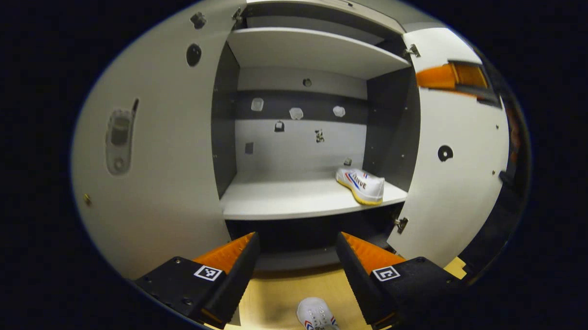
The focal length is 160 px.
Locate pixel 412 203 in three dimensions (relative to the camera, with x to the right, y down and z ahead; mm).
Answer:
(319, 117, 315)

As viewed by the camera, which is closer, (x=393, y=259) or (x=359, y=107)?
(x=393, y=259)

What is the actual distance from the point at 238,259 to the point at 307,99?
520 millimetres

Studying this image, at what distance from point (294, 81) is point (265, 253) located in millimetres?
618

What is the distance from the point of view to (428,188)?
268 millimetres

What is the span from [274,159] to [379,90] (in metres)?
0.481

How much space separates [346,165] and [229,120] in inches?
17.53

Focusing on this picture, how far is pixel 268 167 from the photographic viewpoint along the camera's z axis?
0.540 meters

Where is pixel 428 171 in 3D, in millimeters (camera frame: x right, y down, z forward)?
(328, 15, 272)

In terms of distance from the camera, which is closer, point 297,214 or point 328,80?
point 297,214

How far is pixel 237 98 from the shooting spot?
45.3 cm

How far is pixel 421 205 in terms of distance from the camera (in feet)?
0.931

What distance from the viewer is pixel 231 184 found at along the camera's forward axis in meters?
0.416

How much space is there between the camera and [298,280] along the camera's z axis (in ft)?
1.154

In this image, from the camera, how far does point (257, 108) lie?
1.554 ft

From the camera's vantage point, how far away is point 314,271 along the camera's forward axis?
393mm
